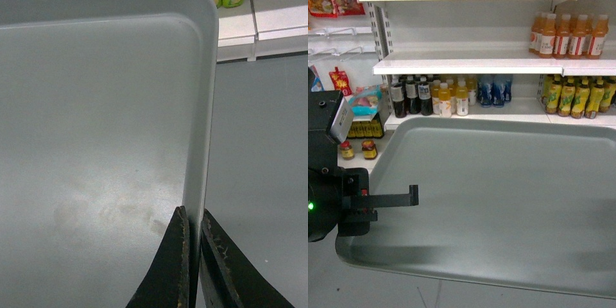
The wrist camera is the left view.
point-to-point distance the surface at x=82, y=77–the tray at x=77, y=115 (cm)	2.6
estimated 3D distance, the surface at x=7, y=295 to the surface at x=280, y=35 (cm)	128.2
the tray at x=77, y=115 distance to camera (cm)	13.6
shallower of the surface at x=135, y=198 and the surface at x=197, y=42	surface at x=135, y=198
the surface at x=280, y=35 compared to the surface at x=7, y=295, nearer	surface at x=7, y=295
the surface at x=56, y=135 range from camera (cm)	13.2
true distance the surface at x=135, y=198 to the surface at x=56, y=135 (cm)	5.5
proximity winner the surface at x=60, y=275 vs the surface at x=82, y=77	surface at x=60, y=275
